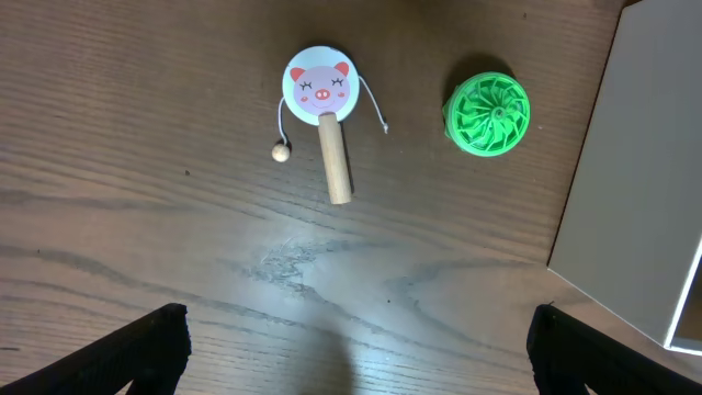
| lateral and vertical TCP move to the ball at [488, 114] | right by 0.083 metres; up by 0.022 metres |
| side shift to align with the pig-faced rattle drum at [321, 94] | left by 0.020 metres |
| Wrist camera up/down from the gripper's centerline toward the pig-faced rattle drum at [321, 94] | up |
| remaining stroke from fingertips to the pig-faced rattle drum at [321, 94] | 0.165 metres |
